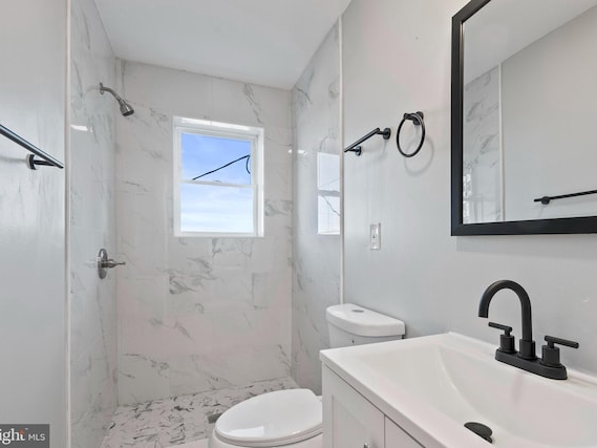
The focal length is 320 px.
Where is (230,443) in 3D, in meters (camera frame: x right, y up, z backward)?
(-0.24, -0.79, -1.17)

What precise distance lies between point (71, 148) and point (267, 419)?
144cm

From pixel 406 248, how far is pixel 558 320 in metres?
0.58

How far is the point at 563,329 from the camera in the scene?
71 centimetres

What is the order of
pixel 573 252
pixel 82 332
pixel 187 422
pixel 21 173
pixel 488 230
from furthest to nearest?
pixel 187 422, pixel 82 332, pixel 21 173, pixel 488 230, pixel 573 252

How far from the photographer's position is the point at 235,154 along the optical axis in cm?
274

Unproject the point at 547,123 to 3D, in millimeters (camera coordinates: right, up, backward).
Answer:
(616, 249, -771)

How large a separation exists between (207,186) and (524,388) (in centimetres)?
239

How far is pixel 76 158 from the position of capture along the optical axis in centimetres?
154

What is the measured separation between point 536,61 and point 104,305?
2.33m

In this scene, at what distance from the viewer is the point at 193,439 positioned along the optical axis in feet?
6.25

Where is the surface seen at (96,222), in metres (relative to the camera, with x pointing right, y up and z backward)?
(-1.11, 0.01, -1.83)

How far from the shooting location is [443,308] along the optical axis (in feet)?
3.48

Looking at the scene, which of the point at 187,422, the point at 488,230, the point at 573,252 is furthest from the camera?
the point at 187,422

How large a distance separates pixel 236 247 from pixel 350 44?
1613mm

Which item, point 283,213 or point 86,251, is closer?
point 86,251

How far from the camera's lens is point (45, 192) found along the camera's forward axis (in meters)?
1.23

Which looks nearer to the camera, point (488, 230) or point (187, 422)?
point (488, 230)

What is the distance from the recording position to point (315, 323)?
2.17m

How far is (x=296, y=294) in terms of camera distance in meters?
2.59

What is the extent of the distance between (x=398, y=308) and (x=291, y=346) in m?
1.60

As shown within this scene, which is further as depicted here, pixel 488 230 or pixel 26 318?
pixel 26 318

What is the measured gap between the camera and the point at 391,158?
53.6 inches
